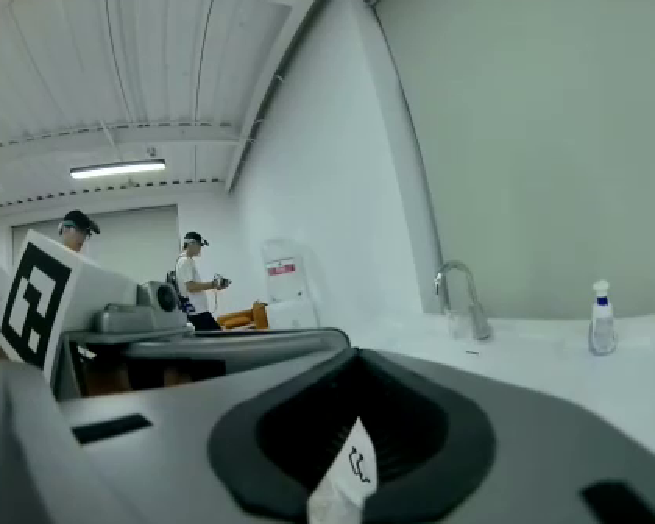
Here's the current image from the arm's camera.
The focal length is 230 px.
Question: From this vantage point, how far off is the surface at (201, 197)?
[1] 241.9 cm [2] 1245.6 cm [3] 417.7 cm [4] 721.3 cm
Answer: 3

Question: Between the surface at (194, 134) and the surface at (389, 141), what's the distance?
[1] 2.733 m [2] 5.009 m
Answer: 1

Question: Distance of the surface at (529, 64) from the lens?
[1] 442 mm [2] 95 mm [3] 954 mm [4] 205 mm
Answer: 1

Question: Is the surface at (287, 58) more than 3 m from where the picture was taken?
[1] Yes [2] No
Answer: 2

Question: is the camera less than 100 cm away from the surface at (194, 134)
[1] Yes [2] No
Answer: 2

